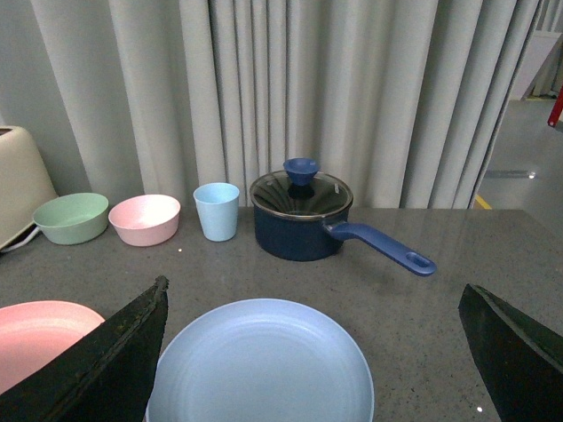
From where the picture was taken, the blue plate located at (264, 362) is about 399 millimeters away.
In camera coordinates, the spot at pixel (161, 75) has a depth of 604 millimeters.
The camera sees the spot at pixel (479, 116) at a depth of 633 millimeters.
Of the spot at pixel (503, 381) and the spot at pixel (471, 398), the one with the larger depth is the spot at pixel (471, 398).
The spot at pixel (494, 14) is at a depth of 537 millimeters.
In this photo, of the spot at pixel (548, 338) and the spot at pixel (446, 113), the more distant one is the spot at pixel (446, 113).
